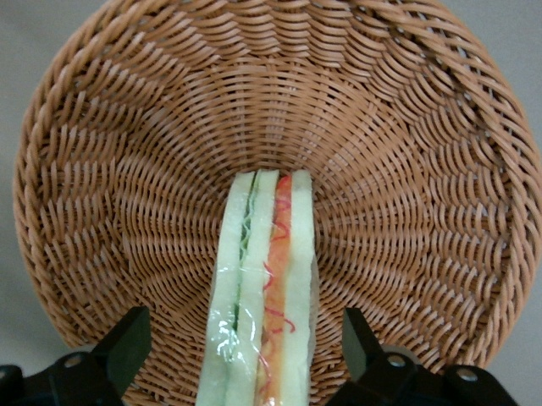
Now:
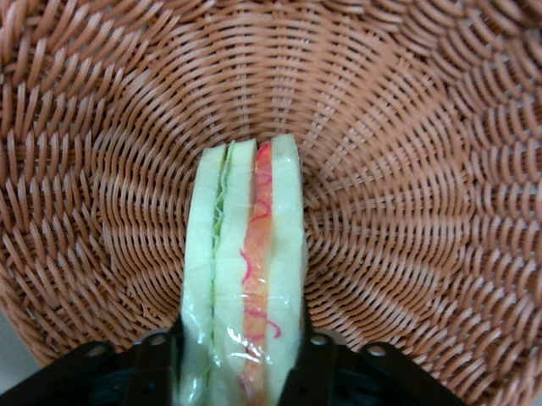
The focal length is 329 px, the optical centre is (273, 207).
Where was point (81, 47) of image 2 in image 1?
[111, 94]
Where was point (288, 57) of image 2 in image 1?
[278, 102]
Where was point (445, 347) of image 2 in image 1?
[409, 338]
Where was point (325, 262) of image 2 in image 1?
hidden
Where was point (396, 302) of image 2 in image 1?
[370, 300]
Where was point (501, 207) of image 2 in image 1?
[452, 224]
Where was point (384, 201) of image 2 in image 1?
[357, 218]
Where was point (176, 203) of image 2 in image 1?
[186, 217]
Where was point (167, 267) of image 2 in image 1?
[177, 271]
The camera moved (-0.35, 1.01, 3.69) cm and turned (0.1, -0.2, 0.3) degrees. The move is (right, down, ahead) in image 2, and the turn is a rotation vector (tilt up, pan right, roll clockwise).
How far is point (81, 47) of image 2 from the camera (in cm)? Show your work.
In image 1: (111, 94)
Lens distortion: small
Without the rotation = (111, 94) rotated by (-0.1, 0.2, -0.3) degrees = (112, 96)
Disparity in y = 96 - 47 = 49 px
Pixels from centre = 96 - 207 = -111 px
Depth = (focal length · move down - pixels from centre · move ahead) / disparity = (329 · 1.01 - (-111) · 3.69) / 49 = (332.29 - (-409.59)) / 49 = 741.88 / 49 = 15.1 cm
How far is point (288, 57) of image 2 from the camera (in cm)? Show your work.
In image 1: (278, 102)
Lens distortion: small
Without the rotation = (278, 102) rotated by (-0.1, 0.2, -0.3) degrees = (279, 103)
Disparity in y = 103 - 57 = 46 px
Pixels from centre = 103 - 207 = -104 px
Depth = (focal length · move down - pixels from centre · move ahead) / disparity = (329 · 1.01 - (-104) · 3.69) / 46 = (332.29 - (-383.76)) / 46 = 716.05 / 46 = 15.6 cm
